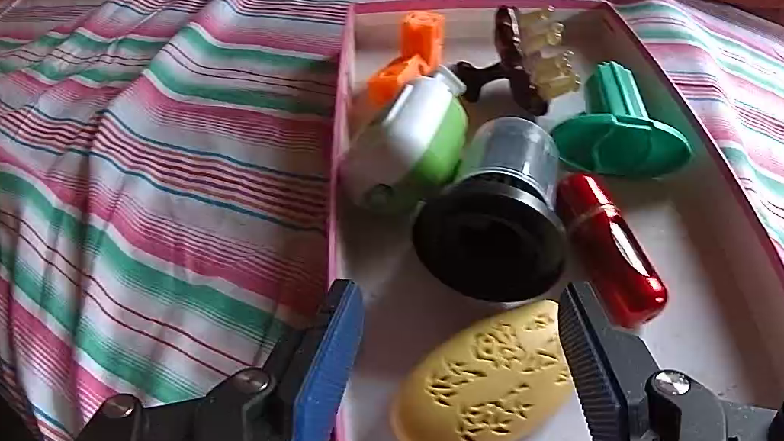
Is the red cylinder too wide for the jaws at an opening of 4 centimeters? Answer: Nope
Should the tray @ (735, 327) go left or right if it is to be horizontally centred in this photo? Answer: Left
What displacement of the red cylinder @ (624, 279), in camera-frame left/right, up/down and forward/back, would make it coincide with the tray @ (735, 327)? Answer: Right: 6.1 centimeters / down: 2.9 centimeters / forward: 0.4 centimeters
